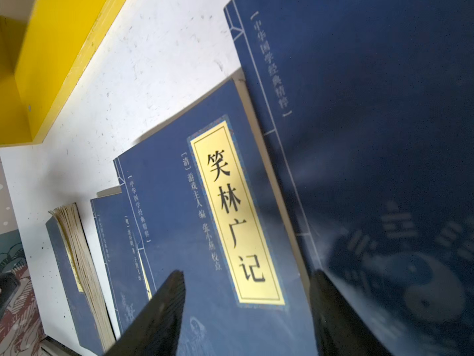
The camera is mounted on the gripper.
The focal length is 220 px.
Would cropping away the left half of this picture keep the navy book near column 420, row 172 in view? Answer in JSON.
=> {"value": "yes"}
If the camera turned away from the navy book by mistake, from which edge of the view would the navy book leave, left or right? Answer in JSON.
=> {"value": "right"}
